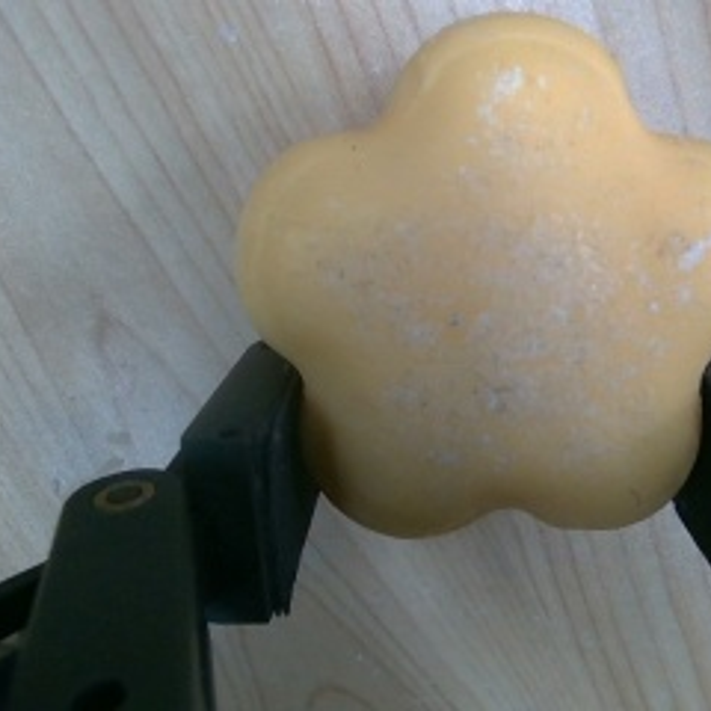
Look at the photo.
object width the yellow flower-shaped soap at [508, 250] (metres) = 0.059
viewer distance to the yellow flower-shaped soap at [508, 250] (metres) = 0.068
